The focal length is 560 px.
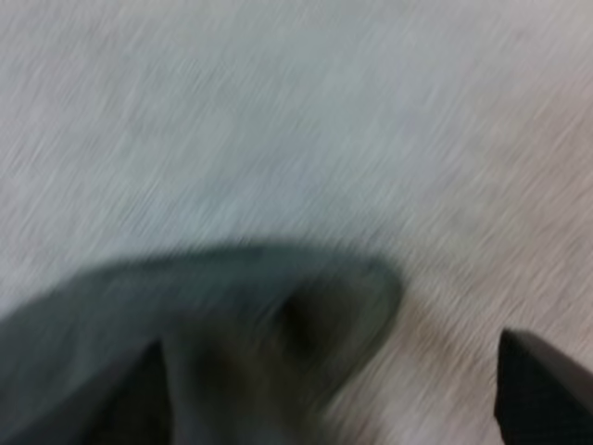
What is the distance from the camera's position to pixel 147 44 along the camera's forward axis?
0.278 metres

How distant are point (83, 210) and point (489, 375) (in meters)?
0.203

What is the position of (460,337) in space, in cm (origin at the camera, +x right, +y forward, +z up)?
(7.1, 25.4, -4.8)

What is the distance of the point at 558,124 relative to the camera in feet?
0.847

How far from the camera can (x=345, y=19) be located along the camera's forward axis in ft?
0.890

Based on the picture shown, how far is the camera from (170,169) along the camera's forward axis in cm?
27.1

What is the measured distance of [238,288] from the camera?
6.72 inches

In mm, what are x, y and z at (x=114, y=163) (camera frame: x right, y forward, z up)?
(-91, 274, 33)

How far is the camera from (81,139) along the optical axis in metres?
0.276

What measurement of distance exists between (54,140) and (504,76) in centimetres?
21.6

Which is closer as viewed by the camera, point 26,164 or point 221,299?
point 221,299

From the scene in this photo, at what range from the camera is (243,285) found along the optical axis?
0.562ft

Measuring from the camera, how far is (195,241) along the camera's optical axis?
0.877ft

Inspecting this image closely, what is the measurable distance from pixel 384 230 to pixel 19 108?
0.188 m

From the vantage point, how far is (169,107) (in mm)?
274

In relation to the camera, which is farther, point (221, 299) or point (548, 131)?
point (548, 131)

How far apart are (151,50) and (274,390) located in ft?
0.608

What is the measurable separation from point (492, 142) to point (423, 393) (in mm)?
118

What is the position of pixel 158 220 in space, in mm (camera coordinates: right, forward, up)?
(-69, 270, 5)

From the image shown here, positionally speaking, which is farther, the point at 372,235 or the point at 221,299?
the point at 372,235

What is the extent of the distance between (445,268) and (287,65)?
12.1 centimetres
